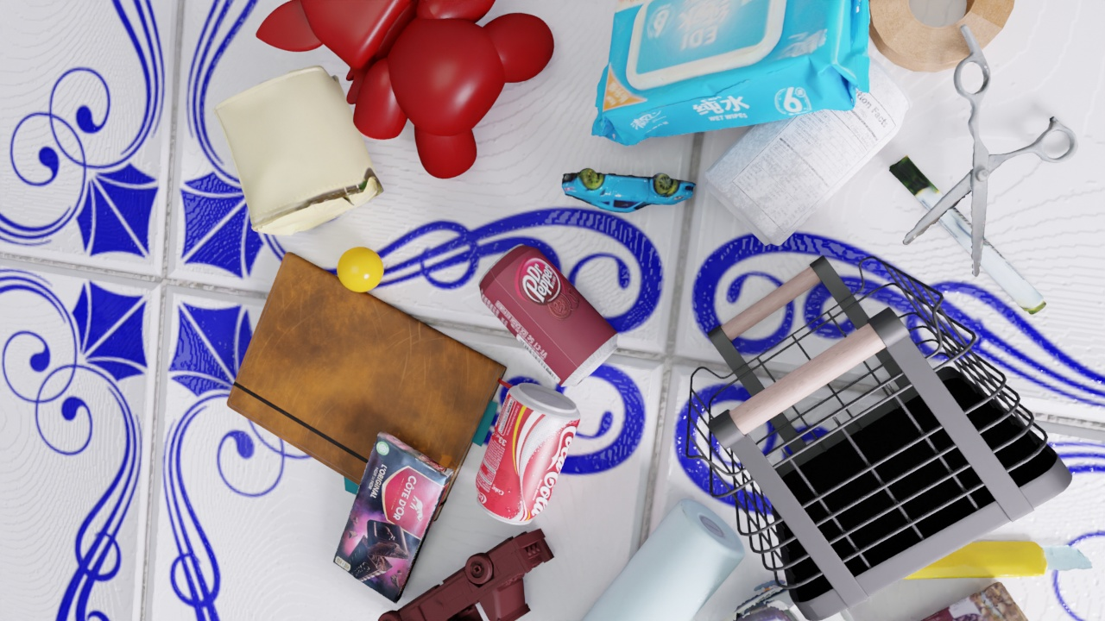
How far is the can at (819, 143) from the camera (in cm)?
57.4
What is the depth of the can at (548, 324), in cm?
64.3
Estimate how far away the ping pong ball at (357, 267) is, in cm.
69.8
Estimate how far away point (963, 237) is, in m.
0.57
